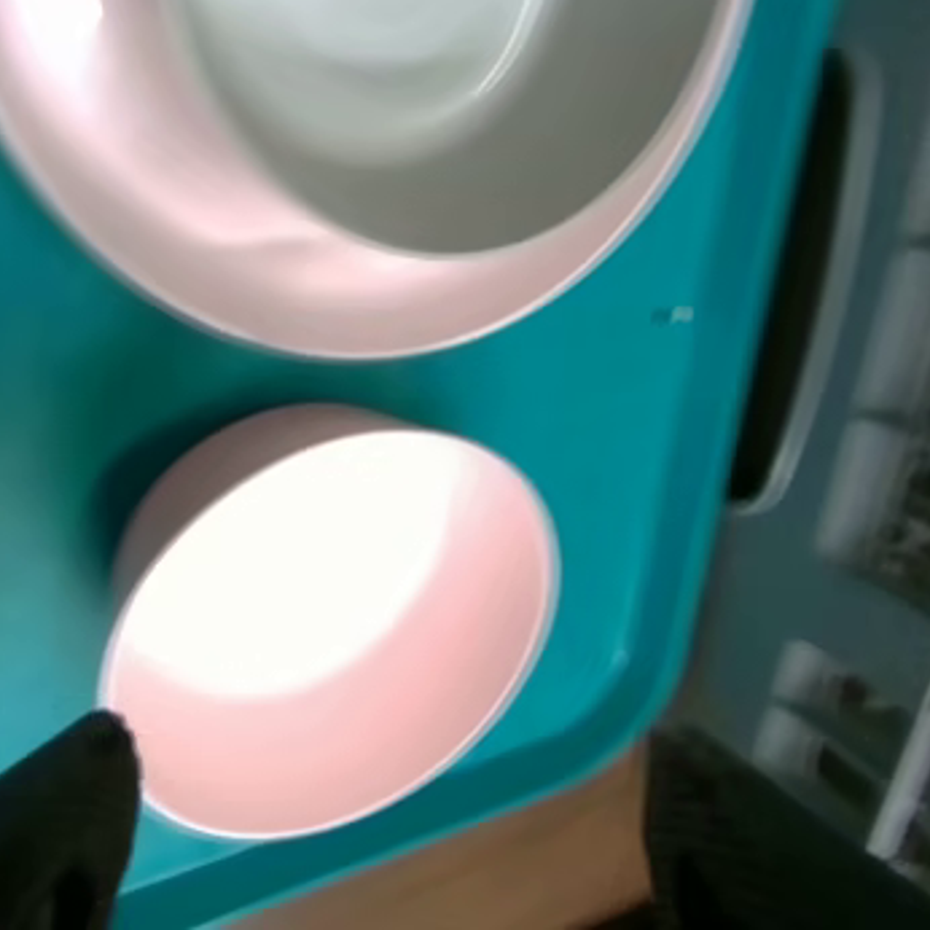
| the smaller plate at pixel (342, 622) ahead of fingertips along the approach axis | 6 in |
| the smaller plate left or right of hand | Left |
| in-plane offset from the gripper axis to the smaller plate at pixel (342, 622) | 1 in left; 4 in down |
